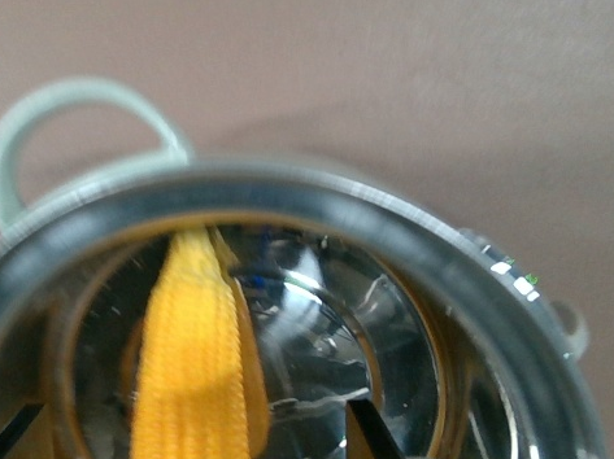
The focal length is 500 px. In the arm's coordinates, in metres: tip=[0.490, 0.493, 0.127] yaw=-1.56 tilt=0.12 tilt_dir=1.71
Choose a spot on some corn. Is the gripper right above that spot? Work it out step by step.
Corn: pixel (192, 429)
Going straight down, the gripper lands at: (207, 389)
Error right in the image ≈ -0.005 m
Error up in the image ≈ -0.012 m
Image right, in the arm's axes = (cos(yaw), sin(yaw)) = (cos(-1.56), sin(-1.56)) = (0.011, -1.000)
Image up, in the arm's axes = (-sin(yaw), cos(yaw)) = (1.000, 0.011)
Move = error right * image right + error up * image up = -0.005 * (0.011, -1.000) + (-0.012) * (1.000, 0.011) = (-0.012, 0.005) m
New position = tip + move = (0.490, 0.493) + (-0.012, 0.005) = (0.478, 0.498) m
Distance to move = sqrt((-0.012)^2 + 0.005^2) = 0.013 m
Lined up (within 0.02 m)? 0.013 < 0.02, so yes
